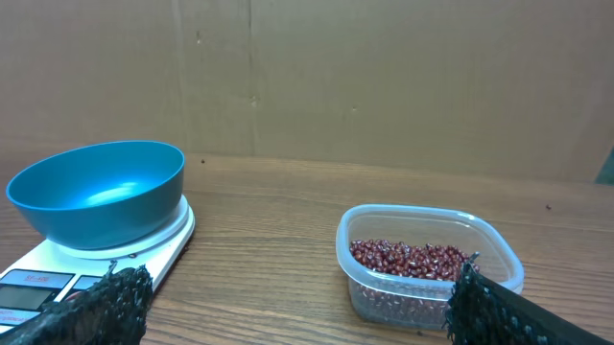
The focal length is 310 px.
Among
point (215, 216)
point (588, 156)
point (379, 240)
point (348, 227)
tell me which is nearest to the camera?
point (348, 227)

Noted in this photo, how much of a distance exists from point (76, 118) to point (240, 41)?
1.326 ft

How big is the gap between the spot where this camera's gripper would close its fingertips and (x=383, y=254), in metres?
0.248

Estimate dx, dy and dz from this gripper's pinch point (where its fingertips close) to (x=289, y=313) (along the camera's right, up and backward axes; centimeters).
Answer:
(-1.5, -10.4, -20.6)

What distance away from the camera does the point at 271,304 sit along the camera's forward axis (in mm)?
311

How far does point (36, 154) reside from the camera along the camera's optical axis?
62.0 cm

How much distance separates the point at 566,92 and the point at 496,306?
62.1 cm

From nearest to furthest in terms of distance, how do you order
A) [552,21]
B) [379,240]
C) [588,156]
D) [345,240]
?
[345,240] < [379,240] < [552,21] < [588,156]

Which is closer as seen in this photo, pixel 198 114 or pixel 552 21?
pixel 552 21

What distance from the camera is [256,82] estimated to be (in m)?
0.579

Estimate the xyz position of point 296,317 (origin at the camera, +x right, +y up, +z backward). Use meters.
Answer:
(-0.007, -0.140, -0.297)

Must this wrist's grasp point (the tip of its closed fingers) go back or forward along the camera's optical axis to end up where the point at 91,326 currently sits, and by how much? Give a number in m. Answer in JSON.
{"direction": "back", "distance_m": 0.025}

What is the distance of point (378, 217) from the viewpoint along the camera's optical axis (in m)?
0.341

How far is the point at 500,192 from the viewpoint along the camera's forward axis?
1.760 ft

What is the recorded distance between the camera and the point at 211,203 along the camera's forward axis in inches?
18.68

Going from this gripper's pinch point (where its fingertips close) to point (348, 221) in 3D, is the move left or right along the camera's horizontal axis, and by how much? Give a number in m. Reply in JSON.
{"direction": "right", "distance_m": 0.045}

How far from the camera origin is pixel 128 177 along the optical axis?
0.415 meters

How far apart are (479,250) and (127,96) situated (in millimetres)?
658

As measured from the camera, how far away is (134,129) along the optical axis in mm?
652

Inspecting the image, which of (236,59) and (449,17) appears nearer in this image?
(449,17)

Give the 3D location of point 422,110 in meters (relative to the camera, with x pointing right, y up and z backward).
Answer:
(0.214, 0.110, -0.565)

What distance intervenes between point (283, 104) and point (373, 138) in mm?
184

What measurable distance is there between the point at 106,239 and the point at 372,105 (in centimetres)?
45.7

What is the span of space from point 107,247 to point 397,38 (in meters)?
0.508

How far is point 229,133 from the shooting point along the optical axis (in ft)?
2.066

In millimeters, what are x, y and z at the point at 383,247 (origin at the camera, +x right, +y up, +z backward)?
(85, -83, -336)

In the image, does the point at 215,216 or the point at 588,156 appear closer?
the point at 215,216
